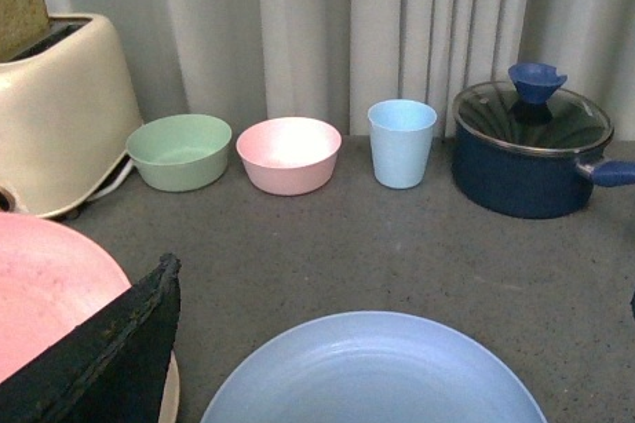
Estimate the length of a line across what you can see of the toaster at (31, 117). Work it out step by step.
Physical size ≈ 15.3 cm
Opposite edges: (12, 59), (63, 212)
Size in pixels = √((63 − 12)² + (212 − 59)²) = 161 px
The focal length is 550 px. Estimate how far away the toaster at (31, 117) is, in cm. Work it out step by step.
Depth = focal length × physical size ÷ size in pixels = 550 × 15.3 ÷ 161 = 52.3 cm
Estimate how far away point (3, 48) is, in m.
0.539
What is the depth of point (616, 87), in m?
0.709
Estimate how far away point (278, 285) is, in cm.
48.5
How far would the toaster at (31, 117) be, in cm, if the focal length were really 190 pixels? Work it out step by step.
Depth = focal length × physical size ÷ size in pixels = 190 × 15.3 ÷ 161 = 18.1 cm
